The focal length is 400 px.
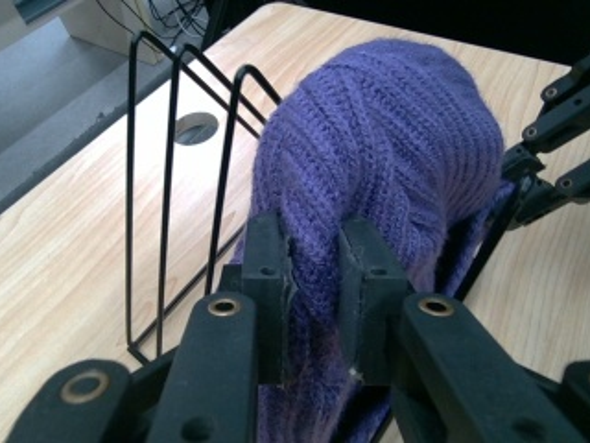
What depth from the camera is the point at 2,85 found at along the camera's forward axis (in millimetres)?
1510

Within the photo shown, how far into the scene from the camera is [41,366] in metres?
0.261

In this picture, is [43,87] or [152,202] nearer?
[152,202]

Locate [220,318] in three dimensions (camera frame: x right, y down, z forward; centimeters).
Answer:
(-1.3, 1.6, 6.7)

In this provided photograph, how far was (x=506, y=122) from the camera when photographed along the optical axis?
0.368 meters

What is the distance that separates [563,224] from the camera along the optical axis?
0.304 meters

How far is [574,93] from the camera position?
21.7 cm

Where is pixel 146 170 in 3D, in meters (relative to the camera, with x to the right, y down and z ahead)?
(-0.139, -0.047, 0.364)

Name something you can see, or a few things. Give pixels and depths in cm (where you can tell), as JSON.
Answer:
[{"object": "rack", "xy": [170, 185]}, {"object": "beanie", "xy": [373, 139], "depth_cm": 10.6}]

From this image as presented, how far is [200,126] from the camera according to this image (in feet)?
1.313

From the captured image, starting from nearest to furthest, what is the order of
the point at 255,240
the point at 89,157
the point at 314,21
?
the point at 255,240 < the point at 89,157 < the point at 314,21

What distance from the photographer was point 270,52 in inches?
18.16

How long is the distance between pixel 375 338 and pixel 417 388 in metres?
0.014

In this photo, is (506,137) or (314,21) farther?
(314,21)

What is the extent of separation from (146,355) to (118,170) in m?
0.185

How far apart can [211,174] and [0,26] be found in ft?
3.700

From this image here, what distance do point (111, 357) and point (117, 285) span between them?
56 mm

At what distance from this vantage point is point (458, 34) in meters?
1.232
